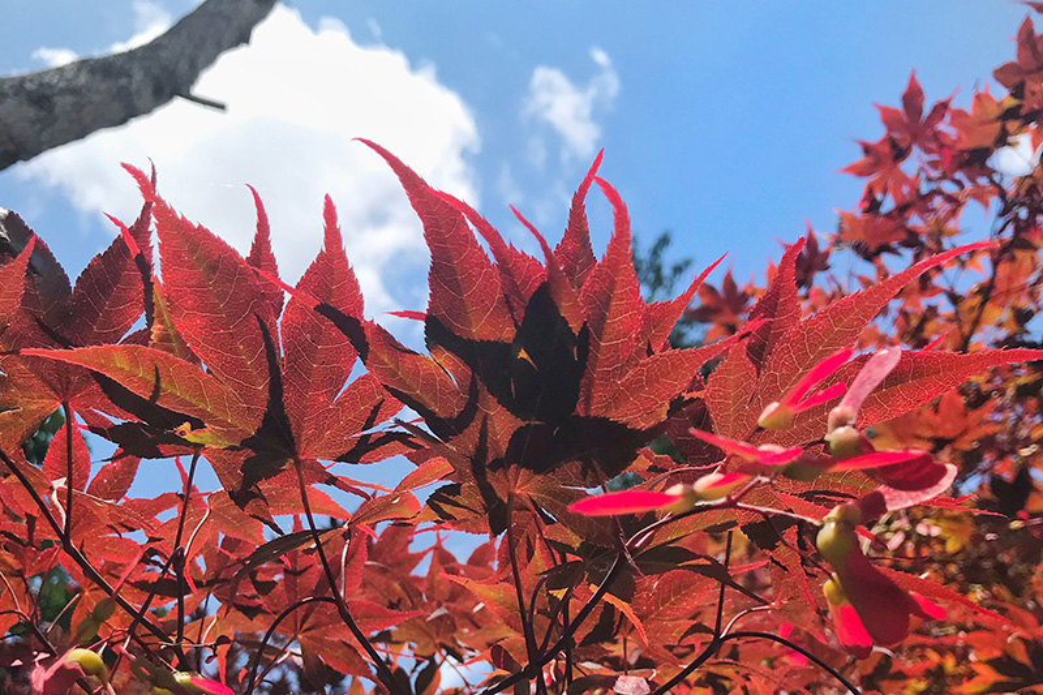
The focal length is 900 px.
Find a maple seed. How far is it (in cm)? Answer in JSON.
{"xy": [801, 391], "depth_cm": 11.8}
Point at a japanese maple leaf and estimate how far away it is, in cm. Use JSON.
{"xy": [533, 351], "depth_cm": 15.0}
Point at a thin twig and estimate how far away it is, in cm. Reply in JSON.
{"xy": [181, 549], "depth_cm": 20.8}
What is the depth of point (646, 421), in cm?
15.5
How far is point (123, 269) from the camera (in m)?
0.194
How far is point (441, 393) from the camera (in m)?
0.157
